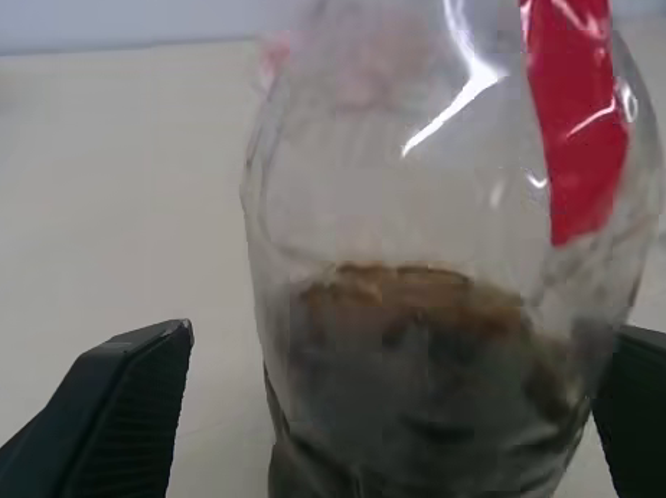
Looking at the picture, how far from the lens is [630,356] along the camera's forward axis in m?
0.082

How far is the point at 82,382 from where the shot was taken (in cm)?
7.1

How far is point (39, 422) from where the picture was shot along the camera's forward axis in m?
0.064

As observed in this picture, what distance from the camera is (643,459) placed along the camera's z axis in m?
0.077

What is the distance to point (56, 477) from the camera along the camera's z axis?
0.057 m

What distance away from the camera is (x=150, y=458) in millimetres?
77

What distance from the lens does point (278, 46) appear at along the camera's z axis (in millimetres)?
413
